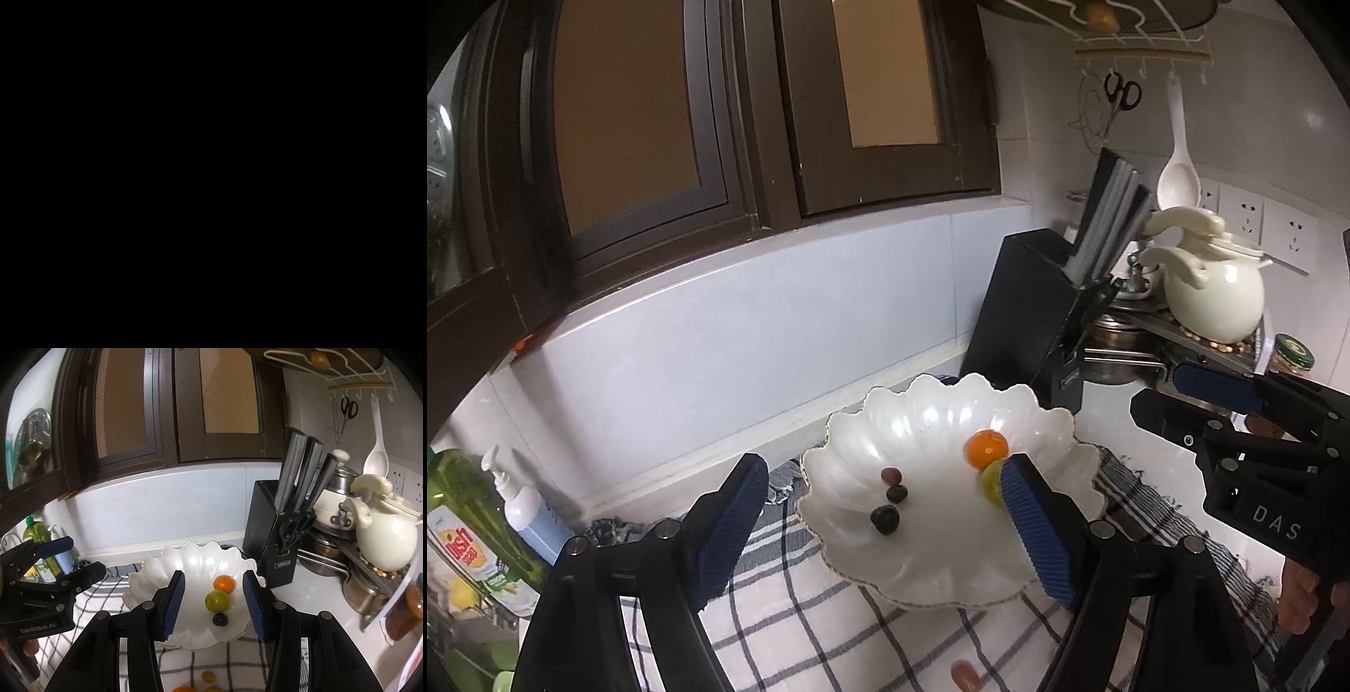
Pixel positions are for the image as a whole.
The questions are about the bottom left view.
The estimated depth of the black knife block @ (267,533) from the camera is 29.2 centimetres.
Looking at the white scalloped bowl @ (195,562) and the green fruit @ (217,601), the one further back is the white scalloped bowl.
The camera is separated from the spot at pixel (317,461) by 18.5 centimetres.
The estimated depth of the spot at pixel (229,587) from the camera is 33.4 centimetres.
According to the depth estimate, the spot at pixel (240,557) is 38.0 centimetres from the camera.
